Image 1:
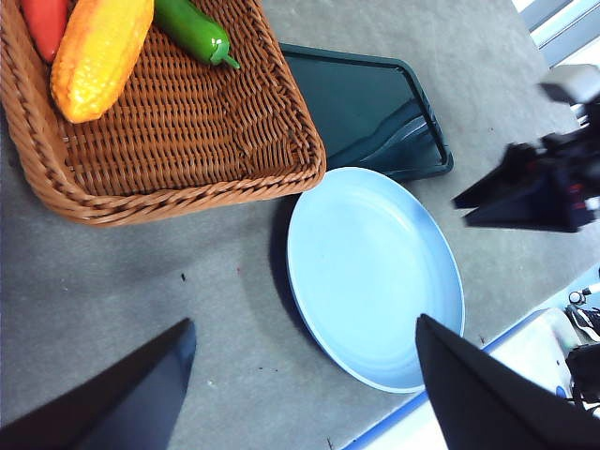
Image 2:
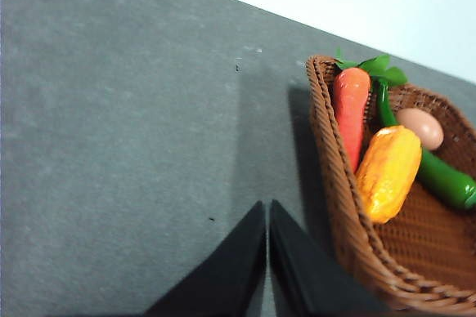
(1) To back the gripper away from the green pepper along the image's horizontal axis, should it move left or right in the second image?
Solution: left
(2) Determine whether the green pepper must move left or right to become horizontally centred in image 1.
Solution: right
